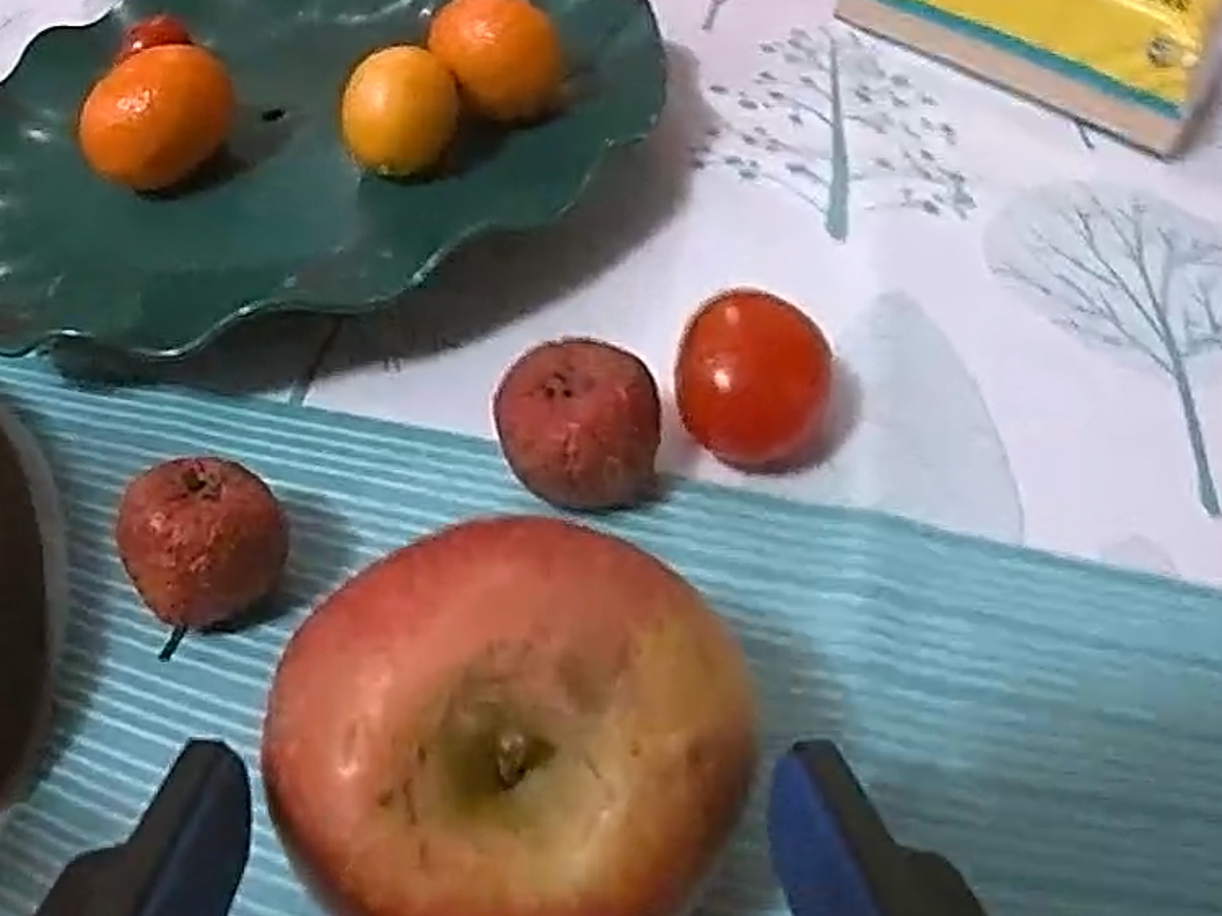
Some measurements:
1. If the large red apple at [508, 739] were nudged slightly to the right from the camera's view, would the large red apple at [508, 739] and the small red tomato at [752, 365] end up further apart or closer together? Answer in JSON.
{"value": "closer together"}
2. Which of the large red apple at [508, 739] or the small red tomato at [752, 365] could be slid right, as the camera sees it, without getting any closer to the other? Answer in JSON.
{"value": "the small red tomato"}
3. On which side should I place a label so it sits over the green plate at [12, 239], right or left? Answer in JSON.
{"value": "left"}
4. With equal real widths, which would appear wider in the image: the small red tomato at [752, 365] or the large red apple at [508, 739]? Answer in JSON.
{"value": "the large red apple"}
